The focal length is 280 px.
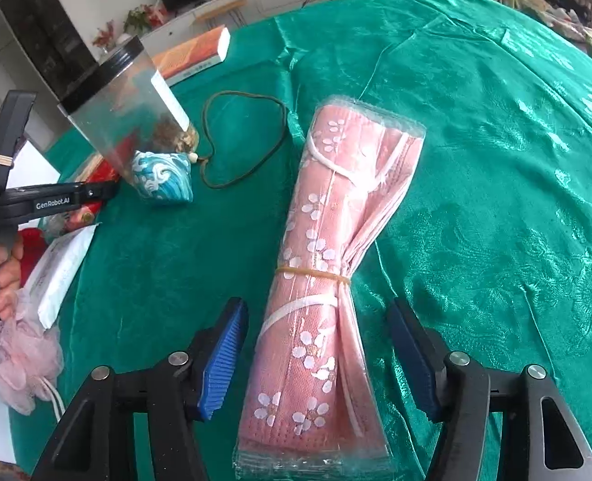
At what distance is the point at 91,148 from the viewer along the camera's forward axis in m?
0.348

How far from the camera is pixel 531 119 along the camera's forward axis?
0.140 metres

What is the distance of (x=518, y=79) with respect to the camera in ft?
0.534

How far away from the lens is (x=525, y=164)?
12.7 centimetres

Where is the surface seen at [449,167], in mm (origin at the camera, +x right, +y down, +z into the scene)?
(91, -43, 144)

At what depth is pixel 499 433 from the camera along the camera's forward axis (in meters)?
0.074

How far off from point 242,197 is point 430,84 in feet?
0.578

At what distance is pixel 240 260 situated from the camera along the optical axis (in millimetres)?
156

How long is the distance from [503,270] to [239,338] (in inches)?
4.99

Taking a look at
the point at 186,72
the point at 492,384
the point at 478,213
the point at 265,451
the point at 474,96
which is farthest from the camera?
the point at 186,72

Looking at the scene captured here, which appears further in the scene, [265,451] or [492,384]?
[265,451]

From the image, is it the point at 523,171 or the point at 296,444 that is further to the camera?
the point at 523,171

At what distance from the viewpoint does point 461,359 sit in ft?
0.225

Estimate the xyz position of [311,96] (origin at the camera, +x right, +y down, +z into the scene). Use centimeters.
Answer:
(1.1, -12.1, 21.2)

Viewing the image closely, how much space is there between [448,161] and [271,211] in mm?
112

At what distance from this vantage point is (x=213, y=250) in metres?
0.165

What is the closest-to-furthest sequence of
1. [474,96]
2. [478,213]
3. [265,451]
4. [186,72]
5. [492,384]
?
[492,384], [265,451], [478,213], [474,96], [186,72]

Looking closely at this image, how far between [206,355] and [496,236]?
14.1 centimetres

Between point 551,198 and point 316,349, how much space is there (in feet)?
0.519

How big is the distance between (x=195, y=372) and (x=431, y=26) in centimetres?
40.5

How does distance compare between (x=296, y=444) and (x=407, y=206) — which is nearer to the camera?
(x=296, y=444)

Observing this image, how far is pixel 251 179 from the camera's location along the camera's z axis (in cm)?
18.4

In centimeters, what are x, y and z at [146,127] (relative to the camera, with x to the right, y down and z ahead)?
(-11.6, -8.5, 18.0)
